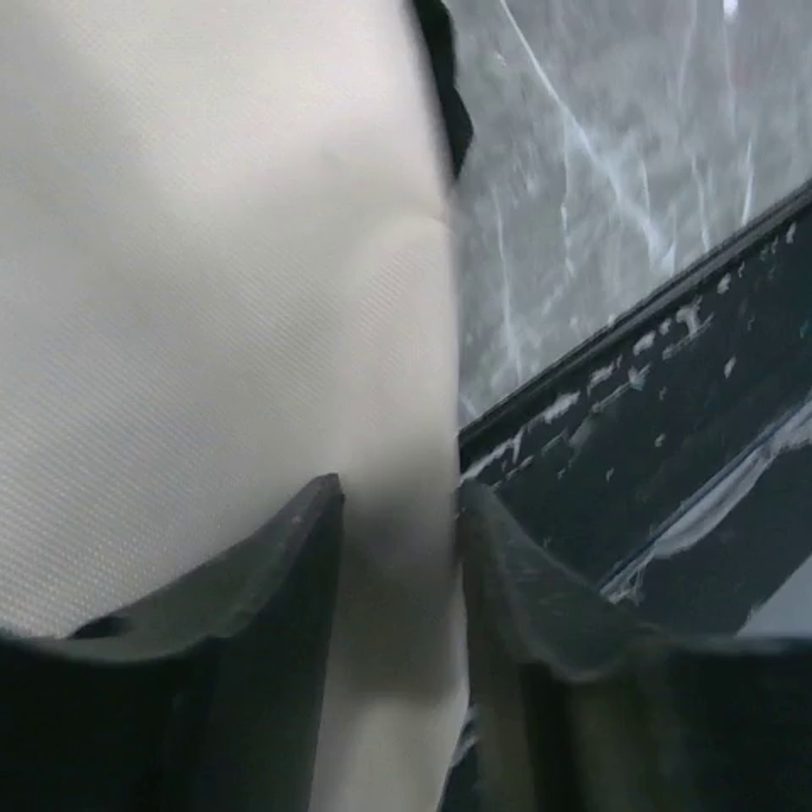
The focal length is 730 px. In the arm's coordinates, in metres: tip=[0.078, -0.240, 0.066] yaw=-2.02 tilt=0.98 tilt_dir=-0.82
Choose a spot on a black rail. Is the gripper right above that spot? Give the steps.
Black rail: at (765, 389)
Spot straight below the gripper: (319, 474)
Error right in the image ≈ 0.174 m
Error up in the image ≈ 0.025 m
Image right, in the arm's axes = (cos(yaw), sin(yaw)) = (cos(-2.02), sin(-2.02)) = (-0.434, -0.901)
Image up, in the arm's axes = (-sin(yaw), cos(yaw)) = (0.901, -0.434)
Move = error right * image right + error up * image up = 0.174 * (-0.434, -0.901) + 0.025 * (0.901, -0.434) = (-0.053, -0.168) m
Target = tip + move = (0.078, -0.240) + (-0.053, -0.168) = (0.025, -0.408) m
Distance to move = sqrt((-0.053)^2 + (-0.168)^2) = 0.176 m
Lined up (within 0.02 m)? 0.176 >= 0.02, so no
